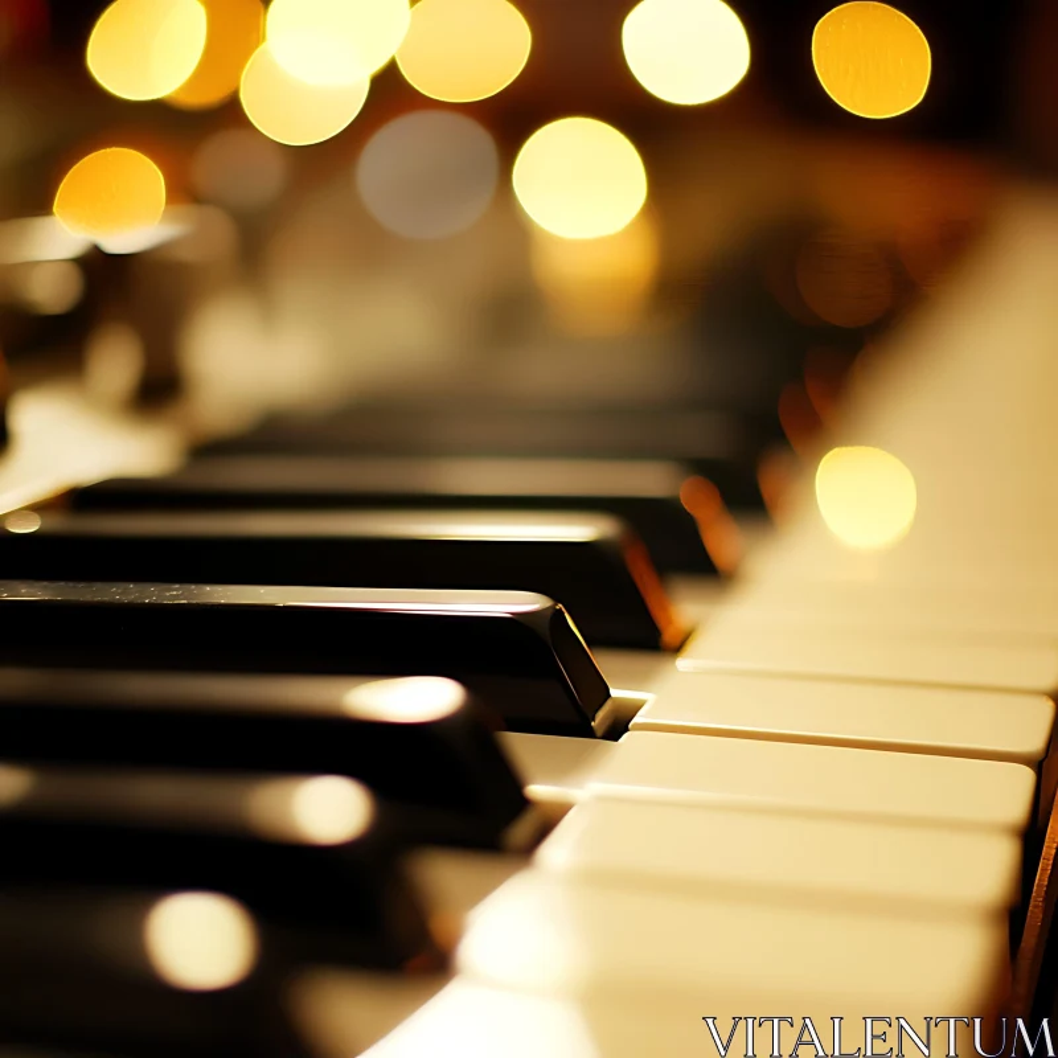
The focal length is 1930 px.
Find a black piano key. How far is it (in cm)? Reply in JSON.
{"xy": [433, 492], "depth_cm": 26.0}
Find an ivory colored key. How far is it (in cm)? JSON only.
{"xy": [730, 952], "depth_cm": 17.0}
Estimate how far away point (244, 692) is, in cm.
19.4
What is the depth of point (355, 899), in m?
0.174
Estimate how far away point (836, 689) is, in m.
0.210
